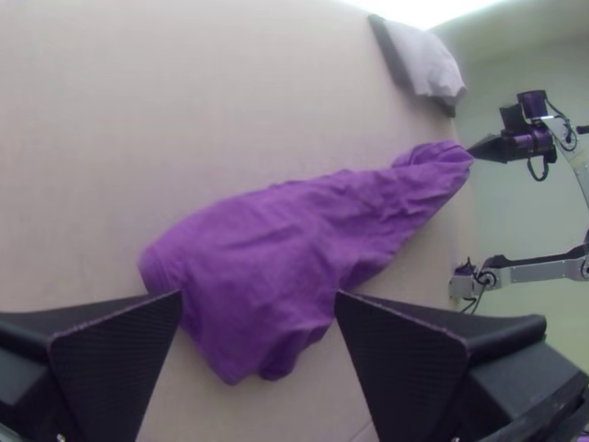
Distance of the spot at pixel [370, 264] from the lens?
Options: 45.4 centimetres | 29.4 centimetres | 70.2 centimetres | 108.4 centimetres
29.4 centimetres
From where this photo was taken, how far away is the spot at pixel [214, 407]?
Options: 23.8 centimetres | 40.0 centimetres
23.8 centimetres
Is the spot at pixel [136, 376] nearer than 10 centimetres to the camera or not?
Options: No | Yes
Yes
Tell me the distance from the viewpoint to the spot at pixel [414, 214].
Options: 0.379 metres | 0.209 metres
0.379 metres
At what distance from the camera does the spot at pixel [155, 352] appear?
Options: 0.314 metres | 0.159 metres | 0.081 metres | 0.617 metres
0.081 metres
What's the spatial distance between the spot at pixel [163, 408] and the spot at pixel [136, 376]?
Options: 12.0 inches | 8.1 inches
8.1 inches
